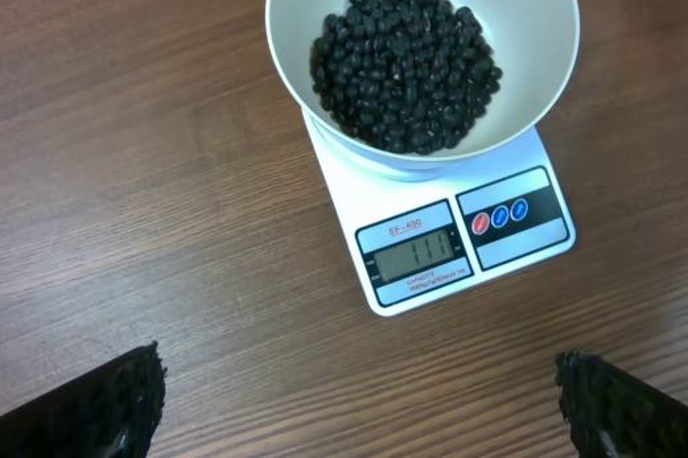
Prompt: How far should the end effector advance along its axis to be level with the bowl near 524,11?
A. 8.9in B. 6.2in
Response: A.

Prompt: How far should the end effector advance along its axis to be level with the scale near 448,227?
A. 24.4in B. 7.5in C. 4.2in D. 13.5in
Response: B.

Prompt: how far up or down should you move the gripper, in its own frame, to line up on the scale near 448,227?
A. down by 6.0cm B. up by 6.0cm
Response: A.

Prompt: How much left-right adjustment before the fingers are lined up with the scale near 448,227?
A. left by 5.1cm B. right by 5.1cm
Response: B.

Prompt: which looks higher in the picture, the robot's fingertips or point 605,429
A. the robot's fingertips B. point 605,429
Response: A.

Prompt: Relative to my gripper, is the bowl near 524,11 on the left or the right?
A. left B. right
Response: B.

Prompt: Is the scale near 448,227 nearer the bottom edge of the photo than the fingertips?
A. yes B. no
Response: B.

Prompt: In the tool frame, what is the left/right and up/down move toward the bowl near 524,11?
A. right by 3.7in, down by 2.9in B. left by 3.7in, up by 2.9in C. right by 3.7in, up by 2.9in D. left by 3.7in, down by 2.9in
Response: C.

